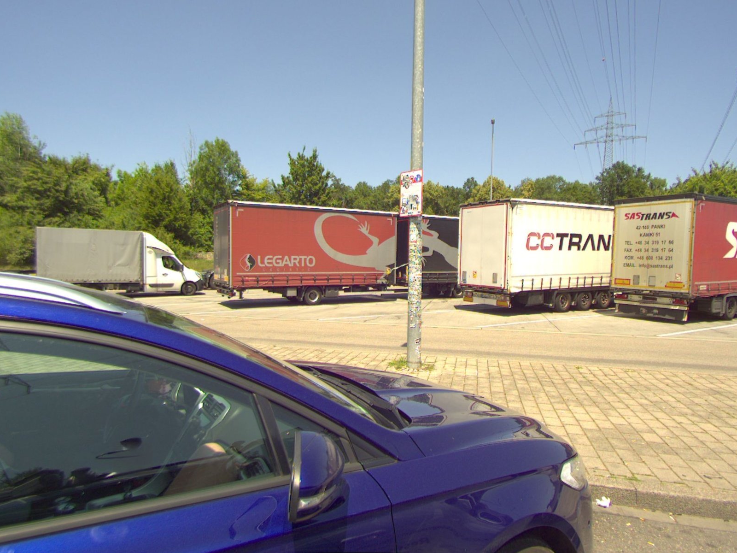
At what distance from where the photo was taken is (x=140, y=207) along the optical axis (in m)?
36.4

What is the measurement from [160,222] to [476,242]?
97.9 ft

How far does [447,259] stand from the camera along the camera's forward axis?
75.5 feet

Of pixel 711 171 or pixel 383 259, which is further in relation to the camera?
pixel 711 171

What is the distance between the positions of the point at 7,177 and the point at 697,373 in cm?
5416

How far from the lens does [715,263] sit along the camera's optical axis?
51.1 ft

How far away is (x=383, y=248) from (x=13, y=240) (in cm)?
2392

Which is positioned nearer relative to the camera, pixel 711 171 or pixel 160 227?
pixel 160 227

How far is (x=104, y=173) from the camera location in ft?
149

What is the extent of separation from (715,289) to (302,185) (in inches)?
1350

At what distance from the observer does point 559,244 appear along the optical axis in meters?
17.5

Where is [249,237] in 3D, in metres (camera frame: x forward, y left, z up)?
(17.55, 4.64, 1.48)

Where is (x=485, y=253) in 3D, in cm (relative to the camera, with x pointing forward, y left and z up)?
(1679, -427, 79)

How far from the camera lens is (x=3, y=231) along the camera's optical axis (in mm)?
27772

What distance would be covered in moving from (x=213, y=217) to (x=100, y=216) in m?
24.0

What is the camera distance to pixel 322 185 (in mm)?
45242

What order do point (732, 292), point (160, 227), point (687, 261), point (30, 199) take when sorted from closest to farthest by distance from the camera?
1. point (687, 261)
2. point (732, 292)
3. point (160, 227)
4. point (30, 199)

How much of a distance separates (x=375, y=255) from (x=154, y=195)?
24.2 meters

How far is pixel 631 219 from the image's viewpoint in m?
16.0

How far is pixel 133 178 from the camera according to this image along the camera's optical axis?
42.1 meters

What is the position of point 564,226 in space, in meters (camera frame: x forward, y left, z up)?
(17.53, -7.43, 1.85)

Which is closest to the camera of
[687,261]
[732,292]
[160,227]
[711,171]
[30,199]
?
[687,261]

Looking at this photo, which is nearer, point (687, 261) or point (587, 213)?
point (687, 261)
